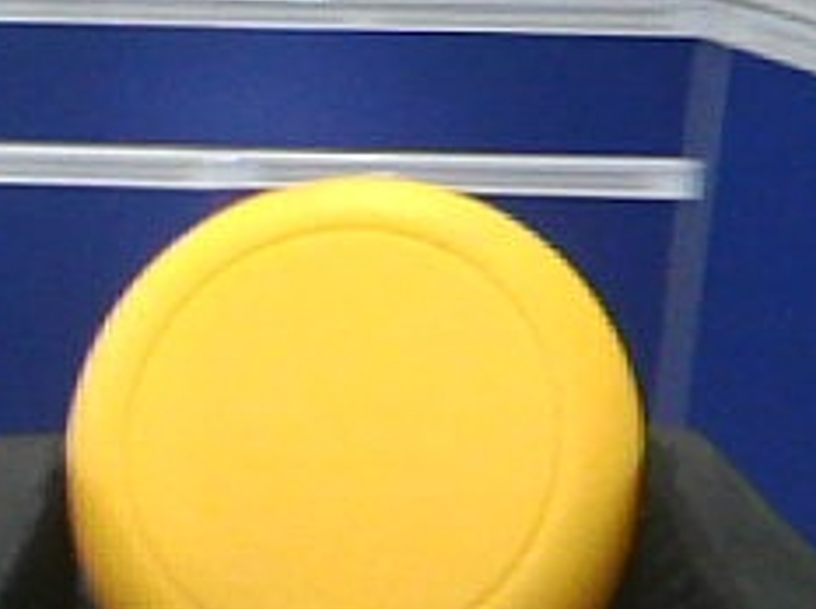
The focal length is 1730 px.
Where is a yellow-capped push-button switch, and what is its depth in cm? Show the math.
Pixel: (355, 414)
Edges: (71, 467), (635, 467)
Size in pixels = 635 - 71 = 564 px
Actual size ≈ 3.6 cm
Depth = focal length * actual size / size in pixels = 1730 * 3.6 / 564 = 11.0 cm
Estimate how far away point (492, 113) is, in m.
1.444
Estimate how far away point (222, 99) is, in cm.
145.5
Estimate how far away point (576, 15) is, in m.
1.406
